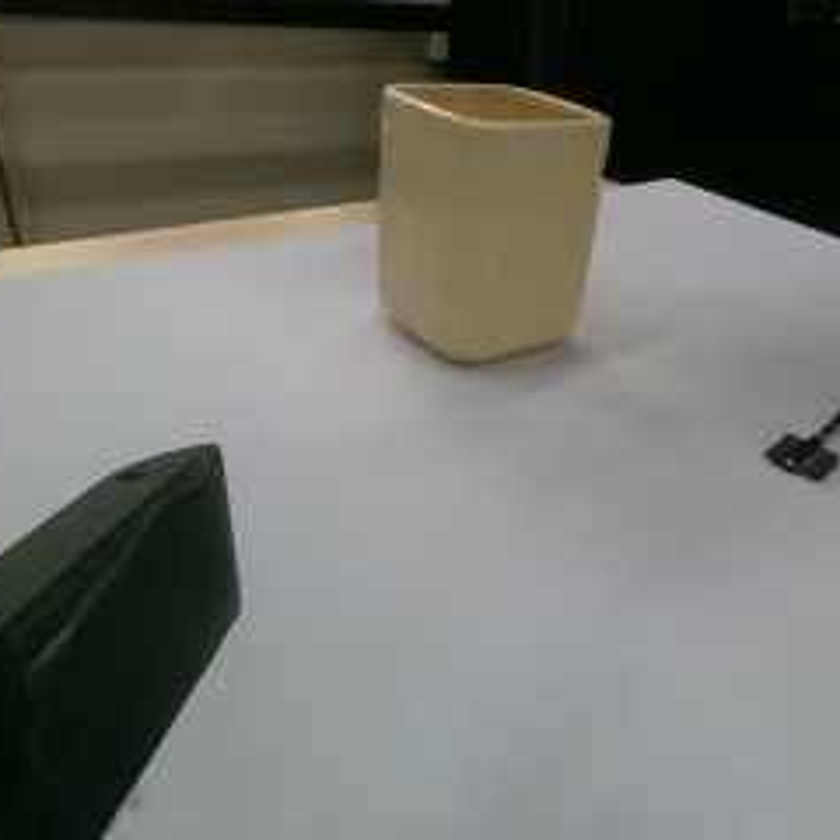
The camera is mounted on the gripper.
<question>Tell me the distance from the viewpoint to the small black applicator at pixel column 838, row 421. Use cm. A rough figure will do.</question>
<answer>About 35 centimetres.</answer>
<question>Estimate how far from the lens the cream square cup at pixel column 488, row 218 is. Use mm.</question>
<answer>312 millimetres from the camera.</answer>
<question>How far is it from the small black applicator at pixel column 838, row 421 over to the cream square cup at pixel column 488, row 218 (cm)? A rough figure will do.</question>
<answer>About 18 centimetres.</answer>
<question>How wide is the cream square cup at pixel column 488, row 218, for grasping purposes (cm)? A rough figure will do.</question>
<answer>My estimate is 10 centimetres.</answer>
